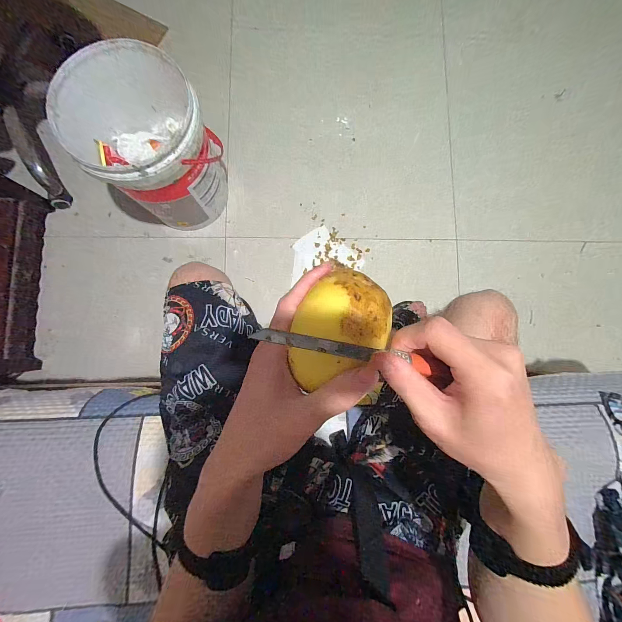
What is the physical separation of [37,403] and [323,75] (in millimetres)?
1289

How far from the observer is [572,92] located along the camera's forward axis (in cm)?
106.1

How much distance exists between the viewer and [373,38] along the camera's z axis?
40.22 inches

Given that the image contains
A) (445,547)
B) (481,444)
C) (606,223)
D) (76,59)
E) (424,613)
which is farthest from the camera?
(606,223)

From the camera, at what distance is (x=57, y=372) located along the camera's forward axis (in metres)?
1.007

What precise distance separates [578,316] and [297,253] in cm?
107.7

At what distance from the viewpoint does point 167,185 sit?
690 mm

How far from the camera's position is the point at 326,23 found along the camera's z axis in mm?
994

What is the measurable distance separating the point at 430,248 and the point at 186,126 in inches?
32.09

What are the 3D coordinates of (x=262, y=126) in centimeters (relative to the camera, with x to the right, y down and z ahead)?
(-17.4, -65.7, 101.0)

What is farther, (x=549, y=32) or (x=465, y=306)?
(x=549, y=32)

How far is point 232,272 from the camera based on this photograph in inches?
37.48

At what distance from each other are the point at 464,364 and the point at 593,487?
1.969ft

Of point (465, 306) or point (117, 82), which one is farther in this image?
point (117, 82)

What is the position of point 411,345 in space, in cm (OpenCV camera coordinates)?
(6.7, 2.3, 18.8)

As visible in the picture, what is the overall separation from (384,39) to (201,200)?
0.898m

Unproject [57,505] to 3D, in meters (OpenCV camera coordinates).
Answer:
(-0.432, 0.331, 0.483)

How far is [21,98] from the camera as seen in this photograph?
824 mm

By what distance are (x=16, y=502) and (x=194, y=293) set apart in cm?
48.4

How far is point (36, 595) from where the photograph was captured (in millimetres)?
467

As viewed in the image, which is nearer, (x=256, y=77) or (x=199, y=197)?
(x=199, y=197)

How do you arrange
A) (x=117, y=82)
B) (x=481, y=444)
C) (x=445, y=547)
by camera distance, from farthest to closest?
(x=117, y=82) > (x=445, y=547) > (x=481, y=444)

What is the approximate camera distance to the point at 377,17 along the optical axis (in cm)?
100.5
